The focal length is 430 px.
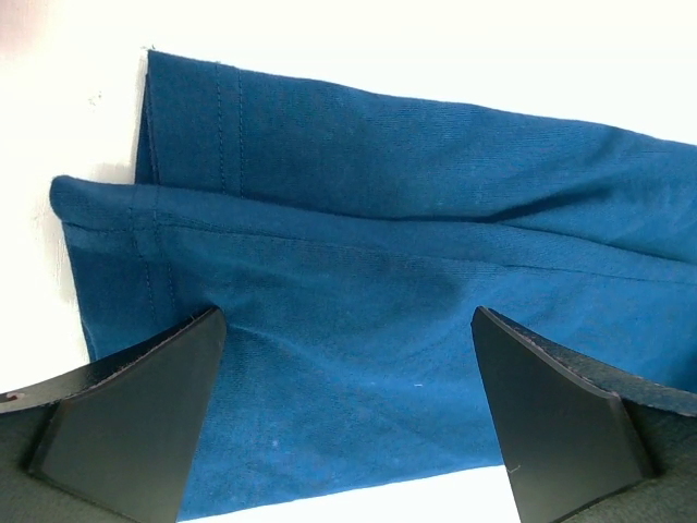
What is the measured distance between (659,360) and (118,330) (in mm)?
280

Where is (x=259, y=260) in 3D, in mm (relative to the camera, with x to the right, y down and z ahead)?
(-27, -1, 138)

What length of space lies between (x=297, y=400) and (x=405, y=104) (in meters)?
0.12

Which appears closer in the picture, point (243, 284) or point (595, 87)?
point (243, 284)

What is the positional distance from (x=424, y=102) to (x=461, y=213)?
0.05 m

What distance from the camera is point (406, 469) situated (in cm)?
21.1

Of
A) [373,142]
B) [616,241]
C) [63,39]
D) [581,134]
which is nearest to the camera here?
[63,39]

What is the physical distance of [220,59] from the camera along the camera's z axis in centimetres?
13.6

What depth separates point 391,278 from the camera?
15.7 centimetres

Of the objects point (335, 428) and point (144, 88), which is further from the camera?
point (335, 428)

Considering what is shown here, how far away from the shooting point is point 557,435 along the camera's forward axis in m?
0.09

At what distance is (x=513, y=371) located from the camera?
115 mm

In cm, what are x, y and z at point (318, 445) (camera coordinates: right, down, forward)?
(-1.1, 7.8, 18.9)

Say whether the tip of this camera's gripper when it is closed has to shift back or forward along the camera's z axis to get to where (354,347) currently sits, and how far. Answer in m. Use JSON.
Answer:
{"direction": "forward", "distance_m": 0.020}

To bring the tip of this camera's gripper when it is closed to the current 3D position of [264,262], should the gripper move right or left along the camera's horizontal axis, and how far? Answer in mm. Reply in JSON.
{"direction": "left", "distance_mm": 24}

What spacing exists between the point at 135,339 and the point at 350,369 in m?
0.08

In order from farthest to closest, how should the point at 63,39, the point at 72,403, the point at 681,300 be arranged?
1. the point at 681,300
2. the point at 63,39
3. the point at 72,403

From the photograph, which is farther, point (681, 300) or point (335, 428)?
point (681, 300)

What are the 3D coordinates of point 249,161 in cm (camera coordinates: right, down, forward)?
(-3.1, -3.4, 14.4)

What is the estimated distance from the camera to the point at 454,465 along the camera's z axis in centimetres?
22.0

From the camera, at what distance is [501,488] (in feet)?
0.82

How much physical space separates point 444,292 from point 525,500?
0.255 ft

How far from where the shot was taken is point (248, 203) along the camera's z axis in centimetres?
14.0

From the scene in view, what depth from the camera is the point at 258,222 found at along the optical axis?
135mm

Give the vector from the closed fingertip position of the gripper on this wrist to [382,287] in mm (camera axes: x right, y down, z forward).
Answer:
(16, -9, 8)

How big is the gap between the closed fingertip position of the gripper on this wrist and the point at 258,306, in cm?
2.8
